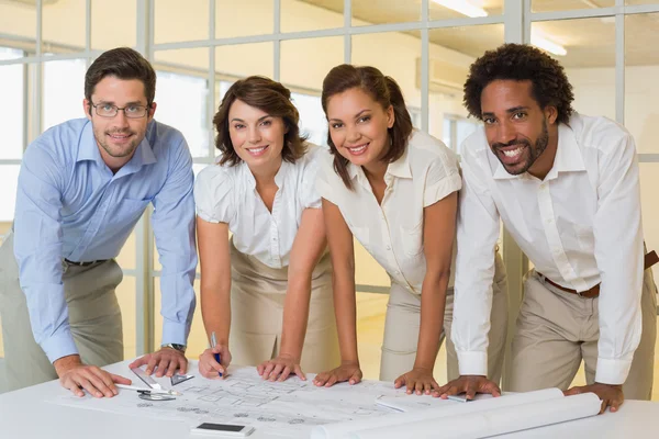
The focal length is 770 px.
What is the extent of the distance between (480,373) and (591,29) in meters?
1.28

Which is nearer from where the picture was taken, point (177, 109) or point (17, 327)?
point (17, 327)

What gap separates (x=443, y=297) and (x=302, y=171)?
24.8 inches

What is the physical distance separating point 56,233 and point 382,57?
138 centimetres

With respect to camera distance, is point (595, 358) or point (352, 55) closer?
point (595, 358)

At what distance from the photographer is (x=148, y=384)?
2.00 m

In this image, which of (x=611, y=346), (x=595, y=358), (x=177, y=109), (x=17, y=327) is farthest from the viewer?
(x=177, y=109)

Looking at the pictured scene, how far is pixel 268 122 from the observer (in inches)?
93.5

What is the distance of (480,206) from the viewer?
7.15 feet

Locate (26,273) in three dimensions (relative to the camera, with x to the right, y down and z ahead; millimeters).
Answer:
(-886, 159, 2258)

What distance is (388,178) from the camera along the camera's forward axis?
7.33 feet

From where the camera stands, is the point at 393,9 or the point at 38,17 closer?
the point at 393,9

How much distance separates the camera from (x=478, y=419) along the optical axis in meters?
1.50

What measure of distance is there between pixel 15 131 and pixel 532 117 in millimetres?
3284

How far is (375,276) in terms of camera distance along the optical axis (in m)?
2.99

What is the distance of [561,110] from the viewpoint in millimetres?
2094

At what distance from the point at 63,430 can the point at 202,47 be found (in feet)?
6.94

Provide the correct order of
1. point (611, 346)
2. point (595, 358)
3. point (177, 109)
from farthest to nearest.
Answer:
point (177, 109) > point (595, 358) > point (611, 346)

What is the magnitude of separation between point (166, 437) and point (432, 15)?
6.19 ft

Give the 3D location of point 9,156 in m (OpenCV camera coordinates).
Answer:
(-1.81, -0.36, 4.36)

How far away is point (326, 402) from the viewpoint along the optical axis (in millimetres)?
1846

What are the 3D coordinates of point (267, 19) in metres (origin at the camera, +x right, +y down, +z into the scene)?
(-0.26, -0.84, 3.23)

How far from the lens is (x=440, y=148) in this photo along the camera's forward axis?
2.25m
